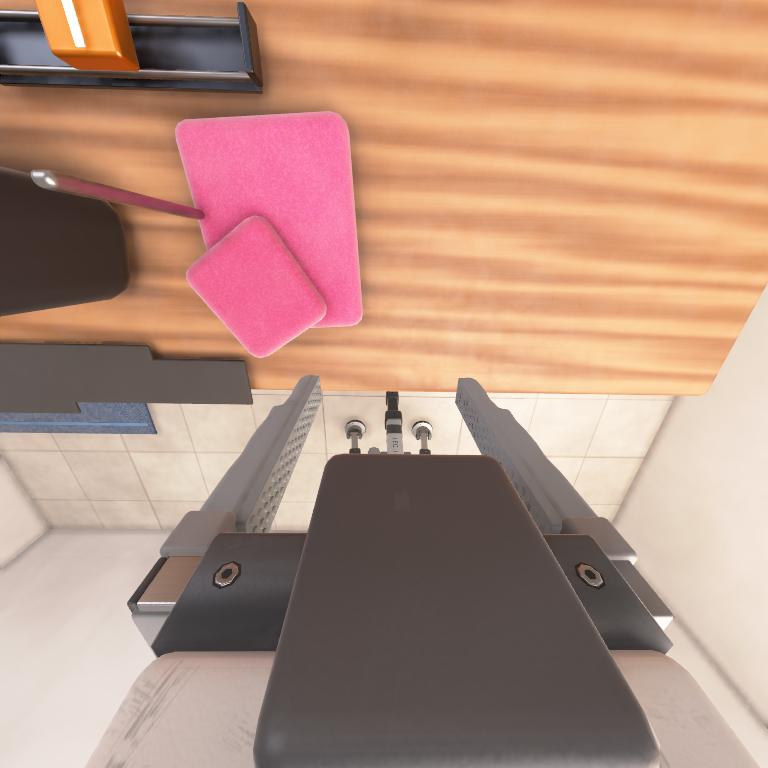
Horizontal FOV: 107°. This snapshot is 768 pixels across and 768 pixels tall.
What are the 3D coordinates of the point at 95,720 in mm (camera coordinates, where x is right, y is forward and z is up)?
(-961, 935, -1121)

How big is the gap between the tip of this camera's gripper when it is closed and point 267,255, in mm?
234

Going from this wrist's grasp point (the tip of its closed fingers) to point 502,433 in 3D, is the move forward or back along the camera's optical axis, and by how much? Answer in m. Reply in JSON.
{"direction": "back", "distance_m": 0.055}

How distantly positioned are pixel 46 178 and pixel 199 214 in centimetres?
14.6

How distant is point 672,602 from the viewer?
125.7 centimetres

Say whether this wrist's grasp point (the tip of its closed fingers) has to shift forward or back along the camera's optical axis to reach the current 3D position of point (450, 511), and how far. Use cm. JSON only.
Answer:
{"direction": "back", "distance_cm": 13.0}

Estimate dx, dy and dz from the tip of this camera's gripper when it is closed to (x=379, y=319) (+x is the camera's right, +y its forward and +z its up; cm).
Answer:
(-0.9, 22.3, 9.3)

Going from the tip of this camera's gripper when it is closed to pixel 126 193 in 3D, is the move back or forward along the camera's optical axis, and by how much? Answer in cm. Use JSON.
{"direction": "forward", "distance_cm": 4.4}

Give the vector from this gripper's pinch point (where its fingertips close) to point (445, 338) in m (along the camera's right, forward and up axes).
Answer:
(0.085, 0.235, 0.069)

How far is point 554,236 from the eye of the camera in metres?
0.351

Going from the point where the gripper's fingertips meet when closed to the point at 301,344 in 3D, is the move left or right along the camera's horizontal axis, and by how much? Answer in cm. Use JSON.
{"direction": "left", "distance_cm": 12.2}

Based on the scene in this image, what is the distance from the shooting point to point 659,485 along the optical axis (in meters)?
1.323

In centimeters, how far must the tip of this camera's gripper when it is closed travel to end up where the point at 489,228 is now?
29.4

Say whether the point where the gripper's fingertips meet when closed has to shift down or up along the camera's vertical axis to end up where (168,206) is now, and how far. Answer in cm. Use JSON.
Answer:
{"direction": "up", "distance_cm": 16.3}

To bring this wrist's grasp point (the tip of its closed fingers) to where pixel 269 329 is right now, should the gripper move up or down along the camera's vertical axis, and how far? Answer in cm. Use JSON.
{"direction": "up", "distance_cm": 6.8}

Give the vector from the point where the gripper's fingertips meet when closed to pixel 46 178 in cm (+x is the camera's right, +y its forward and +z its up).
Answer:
(-20.0, -0.5, 12.3)

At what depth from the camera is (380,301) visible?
15.04 inches

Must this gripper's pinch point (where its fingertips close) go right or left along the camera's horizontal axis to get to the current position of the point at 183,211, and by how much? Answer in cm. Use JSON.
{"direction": "left", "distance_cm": 19.8}
